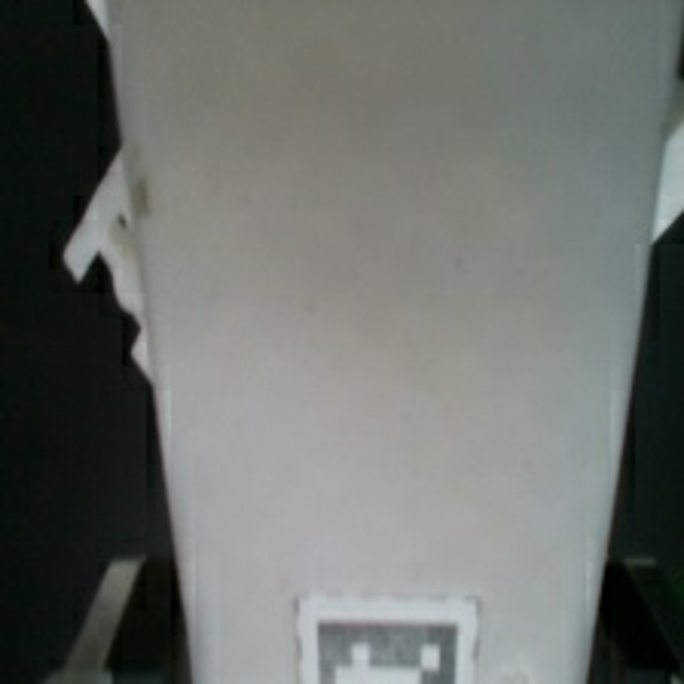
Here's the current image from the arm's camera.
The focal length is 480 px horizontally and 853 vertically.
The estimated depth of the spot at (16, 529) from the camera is two hundred sixty-one millimetres.
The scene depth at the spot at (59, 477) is two hundred fifty-three millimetres.
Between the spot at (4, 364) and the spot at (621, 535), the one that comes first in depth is the spot at (4, 364).
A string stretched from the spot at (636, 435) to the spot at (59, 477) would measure three hundred ten millimetres.
